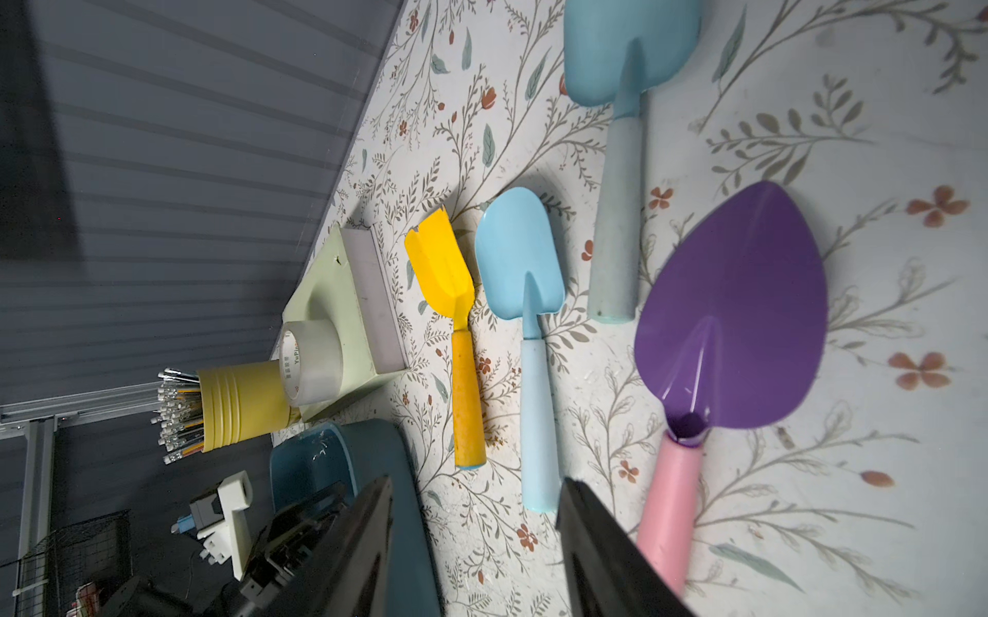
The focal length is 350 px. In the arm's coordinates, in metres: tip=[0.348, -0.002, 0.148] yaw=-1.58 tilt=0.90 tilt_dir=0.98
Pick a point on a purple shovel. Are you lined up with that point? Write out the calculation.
Purple shovel: pixel (732, 326)
Spot straight below the gripper: (663, 399)
Offset right in the picture ~ 0.036 m
Offset up in the picture ~ 0.041 m
Picture right, in the arm's axes = (cos(yaw), sin(yaw)) = (cos(-1.58), sin(-1.58)) = (-0.009, -1.000)
Picture up, in the arm's axes = (-sin(yaw), cos(yaw)) = (1.000, -0.009)
Move = offset right * picture right + offset up * picture up = 0.036 * (-0.009, -1.000) + 0.041 * (1.000, -0.009) = (0.041, -0.036) m
New position = tip + move = (0.348, -0.002) + (0.041, -0.036) = (0.389, -0.038) m
Distance to move = sqrt(0.041**2 + (-0.036)**2) = 0.055 m
Lined up (within 0.02 m)? 0.055 >= 0.02, so no
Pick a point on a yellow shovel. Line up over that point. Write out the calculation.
Yellow shovel: pixel (430, 245)
Spot straight below the gripper: (663, 399)
Offset right in the picture ~ -0.192 m
Offset up in the picture ~ 0.095 m
Picture right, in the arm's axes = (cos(yaw), sin(yaw)) = (cos(-1.58), sin(-1.58)) = (-0.009, -1.000)
Picture up, in the arm's axes = (-sin(yaw), cos(yaw)) = (1.000, -0.009)
Move = offset right * picture right + offset up * picture up = -0.192 * (-0.009, -1.000) + 0.095 * (1.000, -0.009) = (0.097, 0.191) m
New position = tip + move = (0.348, -0.002) + (0.097, 0.191) = (0.445, 0.189) m
Distance to move = sqrt(0.097**2 + 0.191**2) = 0.214 m
Lined up before the move (within 0.02 m)? 0.214 >= 0.02, so no
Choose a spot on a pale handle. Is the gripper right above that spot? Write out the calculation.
Pale handle: pixel (664, 530)
Spot straight below the gripper: (663, 399)
Offset right in the picture ~ 0.009 m
Offset up in the picture ~ -0.054 m
Picture right, in the arm's axes = (cos(yaw), sin(yaw)) = (cos(-1.58), sin(-1.58)) = (-0.009, -1.000)
Picture up, in the arm's axes = (-sin(yaw), cos(yaw)) = (1.000, -0.009)
Move = offset right * picture right + offset up * picture up = 0.009 * (-0.009, -1.000) + (-0.054) * (1.000, -0.009) = (-0.054, -0.009) m
New position = tip + move = (0.348, -0.002) + (-0.054, -0.009) = (0.294, -0.011) m
Distance to move = sqrt((-0.054)**2 + (-0.009)**2) = 0.055 m
Lined up (within 0.02 m)? 0.055 >= 0.02, so no
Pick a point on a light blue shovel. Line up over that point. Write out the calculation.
Light blue shovel: pixel (516, 249)
Spot straight below the gripper: (663, 399)
Offset right in the picture ~ -0.096 m
Offset up in the picture ~ 0.084 m
Picture right, in the arm's axes = (cos(yaw), sin(yaw)) = (cos(-1.58), sin(-1.58)) = (-0.009, -1.000)
Picture up, in the arm's axes = (-sin(yaw), cos(yaw)) = (1.000, -0.009)
Move = offset right * picture right + offset up * picture up = -0.096 * (-0.009, -1.000) + 0.084 * (1.000, -0.009) = (0.085, 0.095) m
New position = tip + move = (0.348, -0.002) + (0.085, 0.095) = (0.433, 0.093) m
Distance to move = sqrt(0.085**2 + 0.095**2) = 0.127 m
Lined up before the move (within 0.02 m)? 0.127 >= 0.02, so no
